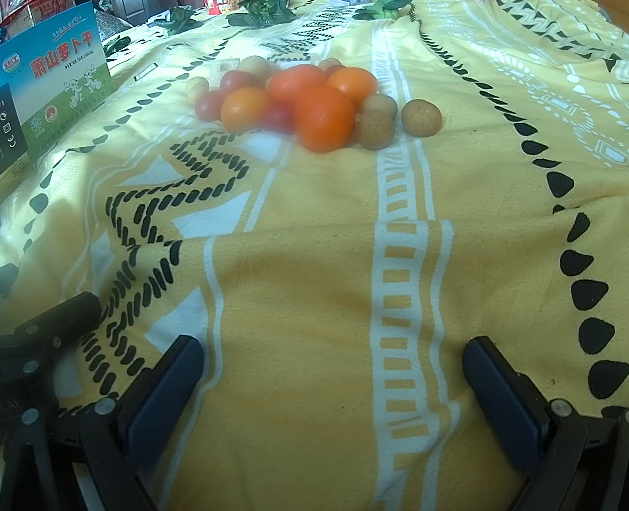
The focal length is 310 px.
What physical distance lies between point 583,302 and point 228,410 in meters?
0.13

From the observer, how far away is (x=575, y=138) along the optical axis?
0.474 ft

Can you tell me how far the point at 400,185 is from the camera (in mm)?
136

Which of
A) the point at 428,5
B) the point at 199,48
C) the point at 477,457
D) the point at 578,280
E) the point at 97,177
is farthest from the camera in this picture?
the point at 428,5

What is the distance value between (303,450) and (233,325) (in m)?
0.05

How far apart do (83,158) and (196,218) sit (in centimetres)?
10.7

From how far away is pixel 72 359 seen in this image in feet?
0.31

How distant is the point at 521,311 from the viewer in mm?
94

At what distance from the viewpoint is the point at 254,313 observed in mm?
102

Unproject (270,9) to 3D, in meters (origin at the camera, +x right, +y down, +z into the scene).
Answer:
(-0.087, -0.455, 0.432)

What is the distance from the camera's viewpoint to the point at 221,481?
6.4cm

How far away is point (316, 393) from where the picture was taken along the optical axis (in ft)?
0.27

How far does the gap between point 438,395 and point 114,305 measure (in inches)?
5.13

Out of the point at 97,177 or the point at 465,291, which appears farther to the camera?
the point at 97,177

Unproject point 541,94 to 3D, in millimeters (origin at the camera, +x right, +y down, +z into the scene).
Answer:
(214, -154, 203)

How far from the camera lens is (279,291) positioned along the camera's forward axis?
0.336 feet

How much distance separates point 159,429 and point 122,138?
21.7 cm

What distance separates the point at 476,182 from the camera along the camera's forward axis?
0.13 metres

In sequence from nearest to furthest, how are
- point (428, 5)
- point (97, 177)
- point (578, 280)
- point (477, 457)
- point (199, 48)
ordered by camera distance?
point (477, 457) → point (578, 280) → point (97, 177) → point (199, 48) → point (428, 5)

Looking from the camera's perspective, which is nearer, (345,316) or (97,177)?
(345,316)

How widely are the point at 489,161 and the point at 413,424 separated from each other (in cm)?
13.0

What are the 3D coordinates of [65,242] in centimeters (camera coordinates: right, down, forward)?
(-13.9, -0.7, 13.0)

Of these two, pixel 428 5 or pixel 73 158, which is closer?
pixel 73 158
